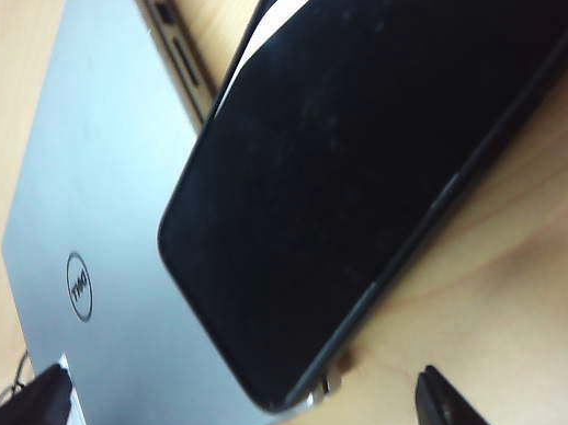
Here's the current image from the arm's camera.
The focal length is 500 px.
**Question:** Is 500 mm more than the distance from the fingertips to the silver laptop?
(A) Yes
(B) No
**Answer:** A

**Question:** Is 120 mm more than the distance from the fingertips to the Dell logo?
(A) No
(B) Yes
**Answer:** A

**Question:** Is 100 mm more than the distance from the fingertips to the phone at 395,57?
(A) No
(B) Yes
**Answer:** B

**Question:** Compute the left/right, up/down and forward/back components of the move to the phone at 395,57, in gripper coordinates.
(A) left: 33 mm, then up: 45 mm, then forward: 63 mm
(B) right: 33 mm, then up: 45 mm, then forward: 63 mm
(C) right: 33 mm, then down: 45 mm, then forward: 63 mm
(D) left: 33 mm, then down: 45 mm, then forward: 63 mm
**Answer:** B

